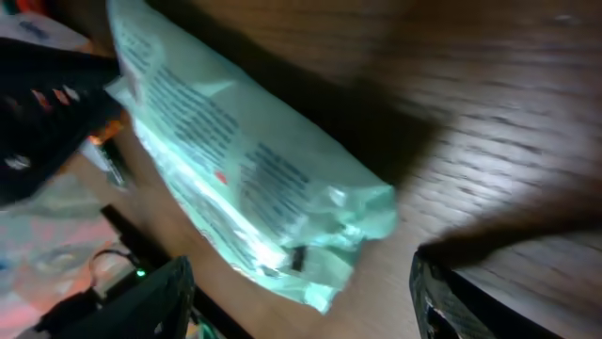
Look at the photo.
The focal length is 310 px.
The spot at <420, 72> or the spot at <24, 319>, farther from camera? the spot at <24, 319>
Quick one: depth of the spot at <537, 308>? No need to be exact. ~7 cm
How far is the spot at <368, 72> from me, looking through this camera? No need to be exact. ~7 cm
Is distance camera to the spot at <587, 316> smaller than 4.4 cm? nope
